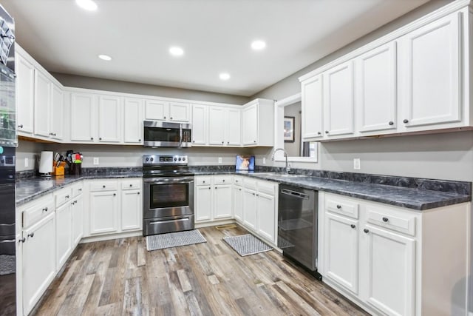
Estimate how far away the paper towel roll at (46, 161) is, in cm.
304.9
